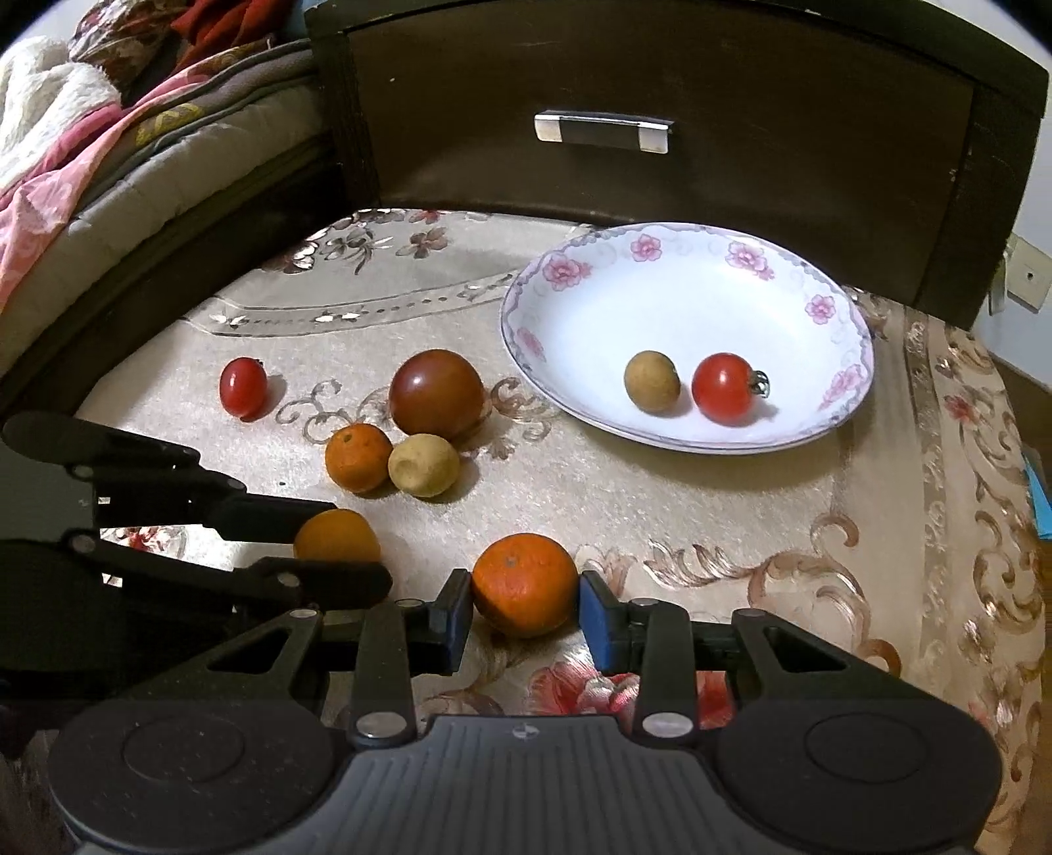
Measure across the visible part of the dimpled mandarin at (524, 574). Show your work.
Real size ≈ 3.1 cm
Endpoints: (520, 533), (531, 639)
Size in the image = √((531 - 520)² + (639 - 533)²) = 107 px
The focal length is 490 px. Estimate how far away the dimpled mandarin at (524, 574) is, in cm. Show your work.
Distance = focal length · real size / size in the image = 490 · 3.1 / 107 = 14.2 cm
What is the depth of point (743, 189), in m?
0.250
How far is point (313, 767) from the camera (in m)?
0.045
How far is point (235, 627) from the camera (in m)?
0.104
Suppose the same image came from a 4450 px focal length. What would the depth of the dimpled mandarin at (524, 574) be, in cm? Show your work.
Distance = focal length · real size / size in the image = 4450 · 3.1 / 107 = 128.9 cm
